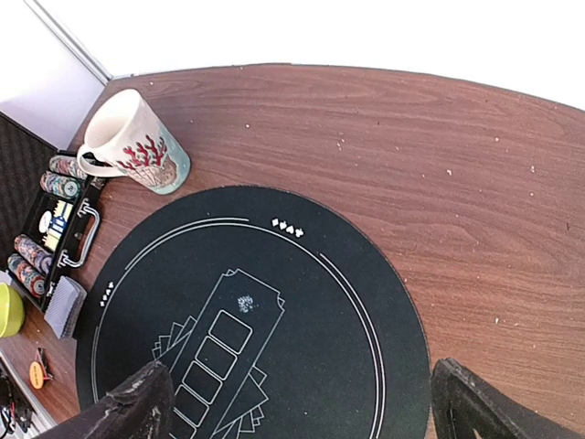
Work out how the tool tip must move in its own frame to touch the mug.
1) 7.7 in to the left, 1.9 in down and 10.1 in forward
2) 7.7 in to the right, 1.9 in down and 10.1 in forward
3) 7.7 in to the left, 1.9 in up and 10.1 in forward
4) 7.7 in to the right, 1.9 in up and 10.1 in forward
3
